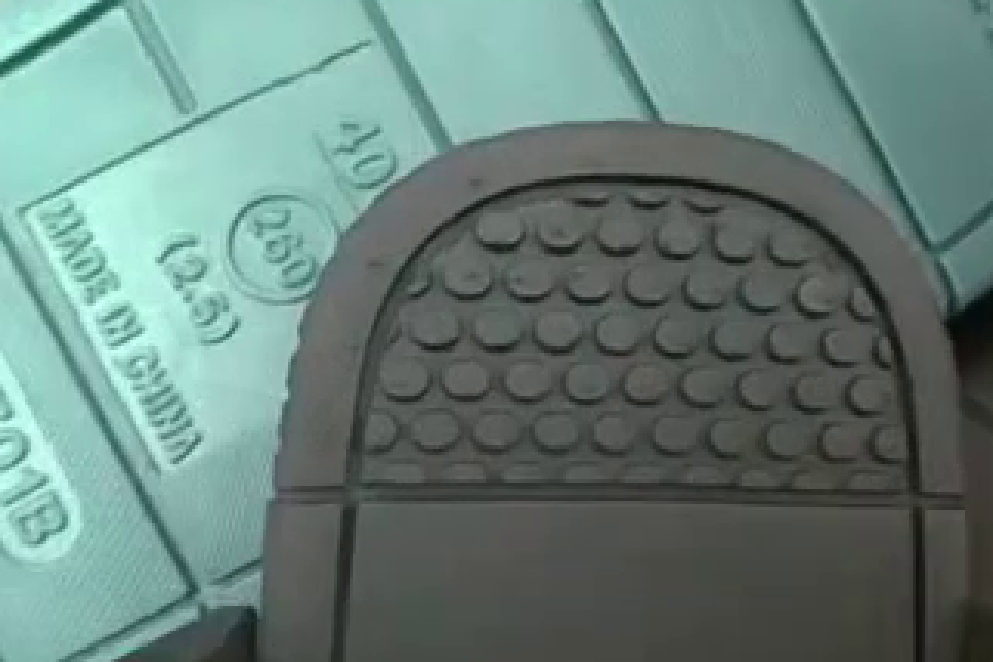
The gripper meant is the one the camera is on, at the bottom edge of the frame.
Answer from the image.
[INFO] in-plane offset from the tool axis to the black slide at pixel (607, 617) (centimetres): 0.3 left / 0.6 up
